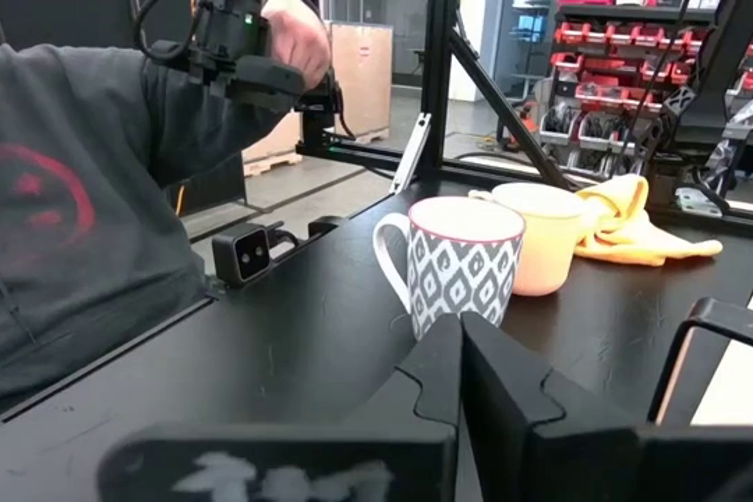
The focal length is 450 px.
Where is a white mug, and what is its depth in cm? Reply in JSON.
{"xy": [462, 232], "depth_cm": 30.2}
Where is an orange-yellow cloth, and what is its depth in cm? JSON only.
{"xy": [621, 237], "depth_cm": 53.5}
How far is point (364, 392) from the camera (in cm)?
30.8
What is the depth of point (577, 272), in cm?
49.0
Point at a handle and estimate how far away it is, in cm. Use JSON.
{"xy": [393, 221], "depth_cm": 33.8}
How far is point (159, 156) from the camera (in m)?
0.515
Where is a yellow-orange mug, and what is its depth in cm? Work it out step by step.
Location: (548, 207)
Edges: (518, 183), (564, 282)
Span in the image = √((564 − 518)² + (282 − 183)²) = 109 px
Actual span ≈ 10.5 cm
Depth = focal length × actual span / span in the image = 450 × 10.5 / 109 = 43.3 cm
